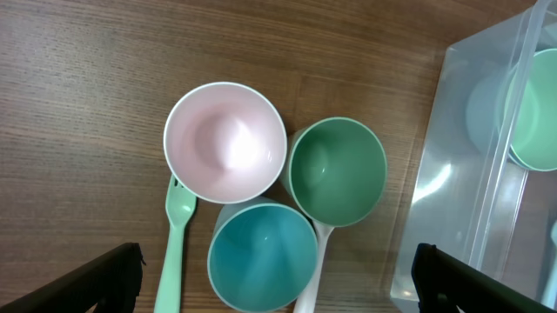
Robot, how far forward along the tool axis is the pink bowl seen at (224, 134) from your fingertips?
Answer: 16.7 cm
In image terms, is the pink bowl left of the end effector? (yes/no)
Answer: Yes
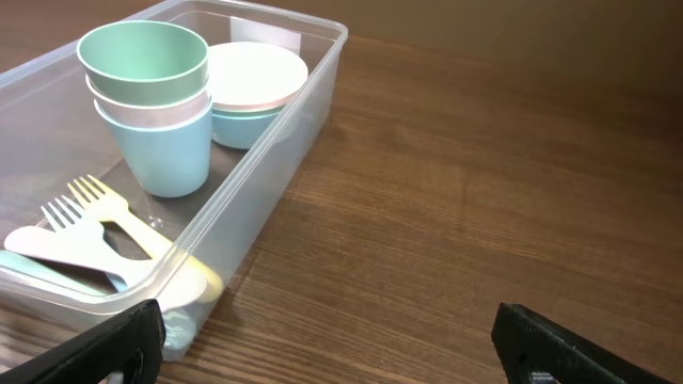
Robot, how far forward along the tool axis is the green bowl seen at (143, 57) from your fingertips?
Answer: 20.3 cm
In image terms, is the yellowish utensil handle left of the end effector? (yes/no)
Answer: Yes
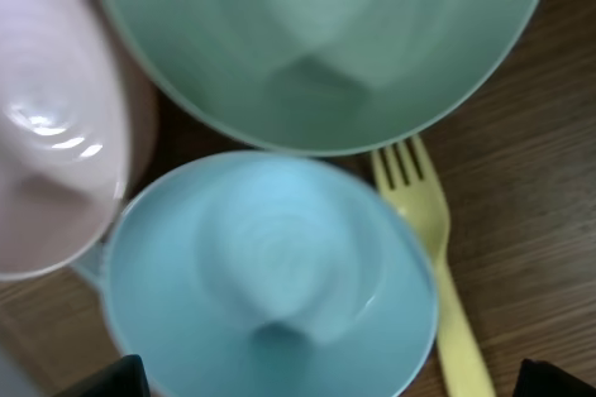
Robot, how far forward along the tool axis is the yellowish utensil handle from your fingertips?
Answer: 8.6 cm
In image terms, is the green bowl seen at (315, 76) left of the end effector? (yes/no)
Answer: Yes
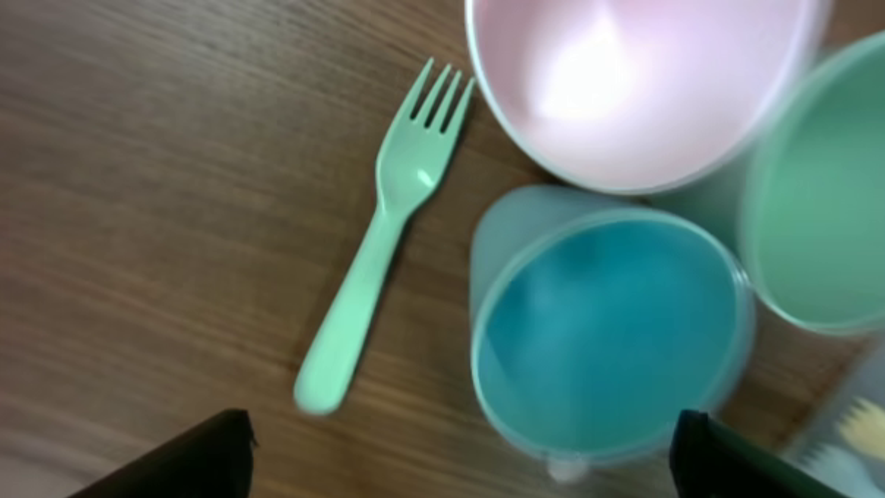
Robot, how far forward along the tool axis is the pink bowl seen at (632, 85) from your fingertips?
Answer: 11.0 cm
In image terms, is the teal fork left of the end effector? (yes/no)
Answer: Yes
